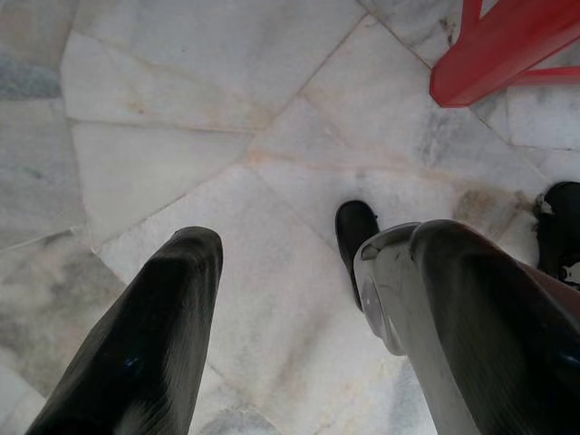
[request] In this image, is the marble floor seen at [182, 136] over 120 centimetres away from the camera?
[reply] No.
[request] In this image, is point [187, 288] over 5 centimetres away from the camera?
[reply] Yes.
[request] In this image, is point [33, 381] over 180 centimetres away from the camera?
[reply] No.
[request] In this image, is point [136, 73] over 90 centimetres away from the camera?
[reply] No.
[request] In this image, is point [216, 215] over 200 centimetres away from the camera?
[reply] No.
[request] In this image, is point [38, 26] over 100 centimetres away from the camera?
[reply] No.
